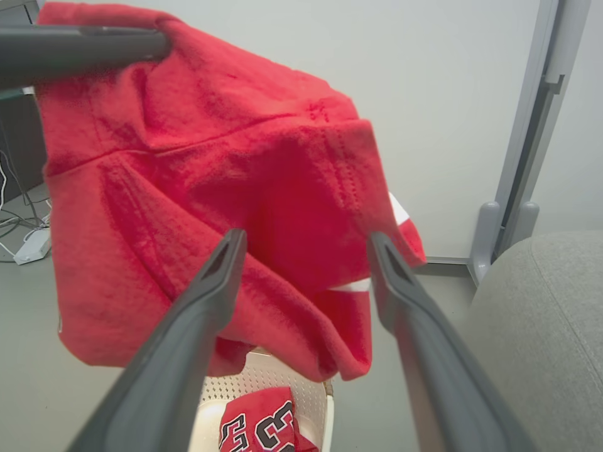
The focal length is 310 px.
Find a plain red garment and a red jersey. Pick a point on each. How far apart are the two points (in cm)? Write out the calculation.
Plain red garment: pixel (211, 176), depth ≈ 11.6 cm
Red jersey: pixel (261, 424), depth ≈ 47.2 cm
Difference in the image plane ≈ 33.5 cm
Depth difference = 47.2 - 11.6 = 35.6 cm
Total distance = √(difference in the image plane² + depth difference²) = √(33.5² + 35.6²) = 48.9 cm
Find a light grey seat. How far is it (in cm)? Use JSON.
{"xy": [599, 326], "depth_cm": 27.0}
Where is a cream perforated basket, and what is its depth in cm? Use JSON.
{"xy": [261, 376], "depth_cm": 52.6}
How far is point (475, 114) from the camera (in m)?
0.587
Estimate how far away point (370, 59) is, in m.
0.570
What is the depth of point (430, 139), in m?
0.627
